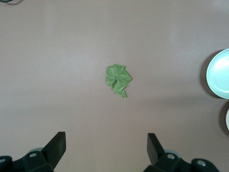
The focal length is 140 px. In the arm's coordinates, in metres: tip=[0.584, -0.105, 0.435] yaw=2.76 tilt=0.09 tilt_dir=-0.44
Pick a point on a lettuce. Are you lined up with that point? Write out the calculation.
Lettuce: at (117, 79)
Where the gripper would land: (122, 93)
Error right in the image: about -0.018 m
Error up in the image: about 0.061 m
Image right, in the arm's axes = (cos(yaw), sin(yaw)) = (cos(2.76), sin(2.76)) = (-0.928, 0.372)
Image up, in the arm's axes = (-sin(yaw), cos(yaw)) = (-0.372, -0.928)
Move = error right * image right + error up * image up = -0.018 * (-0.928, 0.372) + 0.061 * (-0.372, -0.928) = (-0.006, -0.063) m
Goal = tip + move = (0.584, -0.105) + (-0.006, -0.063) = (0.578, -0.168) m
Distance to move = sqrt((-0.006)^2 + (-0.063)^2) = 0.063 m
Lined up (within 0.02 m)? 0.063 >= 0.02, so no
